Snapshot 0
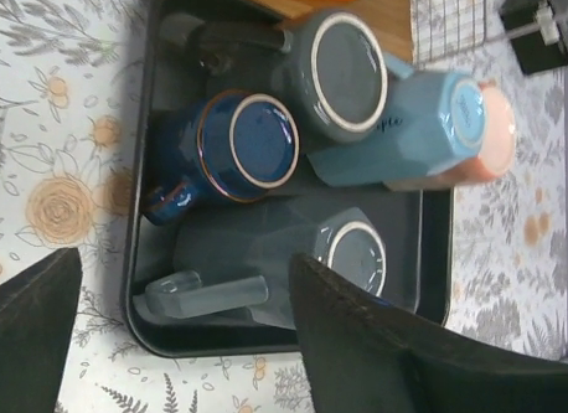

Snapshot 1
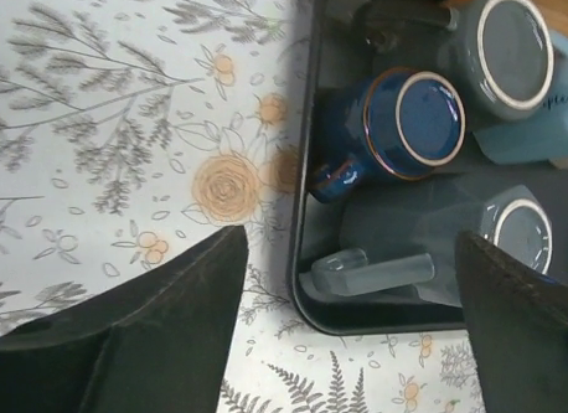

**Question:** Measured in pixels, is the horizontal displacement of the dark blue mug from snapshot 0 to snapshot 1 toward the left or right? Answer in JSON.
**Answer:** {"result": "right"}

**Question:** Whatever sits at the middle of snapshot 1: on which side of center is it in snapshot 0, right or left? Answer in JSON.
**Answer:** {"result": "left"}

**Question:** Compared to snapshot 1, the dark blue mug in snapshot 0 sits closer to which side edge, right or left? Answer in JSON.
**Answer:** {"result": "left"}

